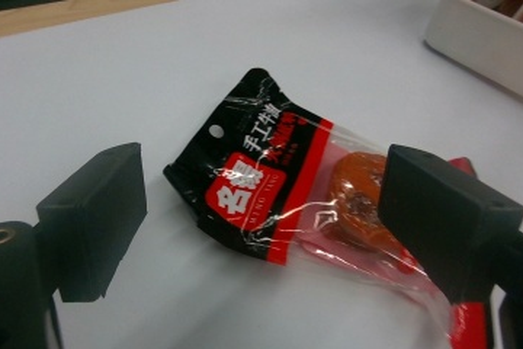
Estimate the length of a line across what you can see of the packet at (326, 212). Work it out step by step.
Physical size ≈ 15.3 cm
Opposite edges: (201, 128), (487, 322)
Size in pixels = √((487 − 201)² + (322 − 128)²) = 346 px
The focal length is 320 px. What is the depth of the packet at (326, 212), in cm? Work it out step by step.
Distance from the camera = focal length × physical size / size in pixels = 320 × 15.3 / 346 = 14.2 cm
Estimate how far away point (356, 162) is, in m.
0.17
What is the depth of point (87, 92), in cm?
19.6
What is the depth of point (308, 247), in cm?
14.2
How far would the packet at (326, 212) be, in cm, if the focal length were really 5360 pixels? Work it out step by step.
Distance from the camera = focal length × physical size / size in pixels = 5360 × 15.3 / 346 = 237.0 cm
